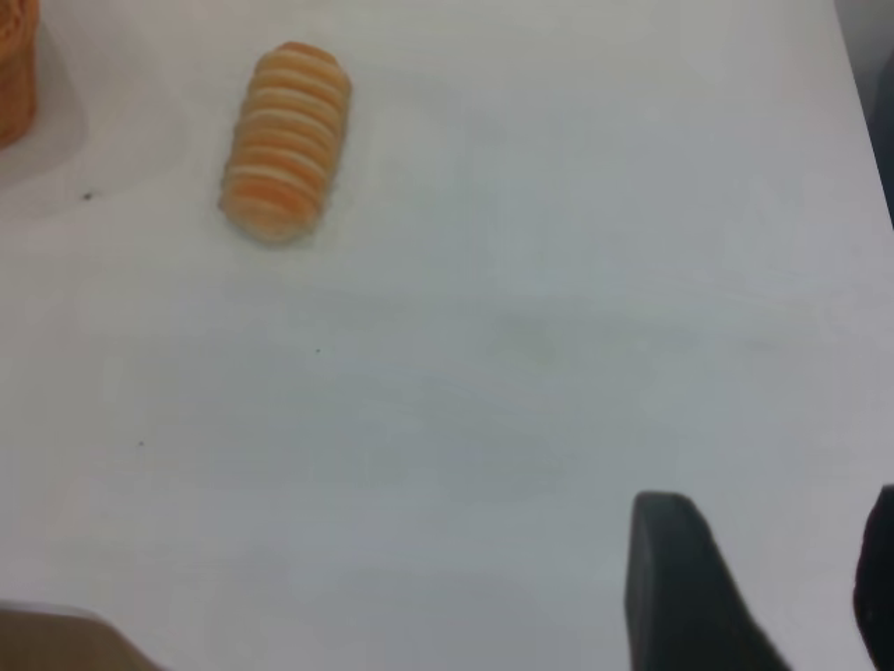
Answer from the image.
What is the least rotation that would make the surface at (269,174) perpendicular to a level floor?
~81°
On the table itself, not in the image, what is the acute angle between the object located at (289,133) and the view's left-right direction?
~85°
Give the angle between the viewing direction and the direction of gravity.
~31°
